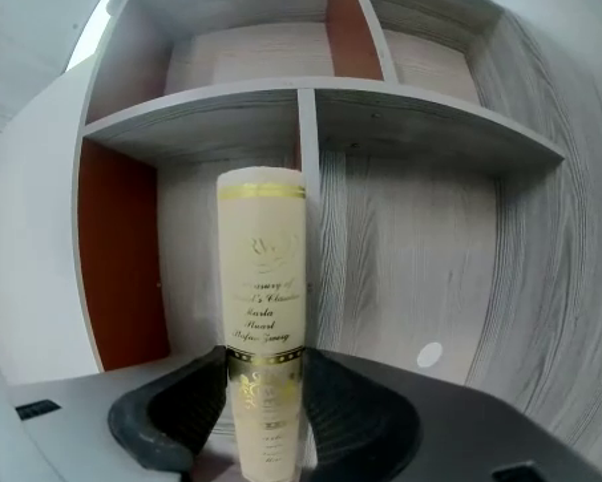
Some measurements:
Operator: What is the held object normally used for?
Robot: It is normally used for reading.
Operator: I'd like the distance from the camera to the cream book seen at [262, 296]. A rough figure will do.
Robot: ~82 mm
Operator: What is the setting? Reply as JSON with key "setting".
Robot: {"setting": "in front of a grey shelving unit"}
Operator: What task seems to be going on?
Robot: The gripper seems to be putting a book on a shelf or taking it off.
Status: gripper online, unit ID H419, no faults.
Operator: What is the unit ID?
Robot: The unit ID is H419.
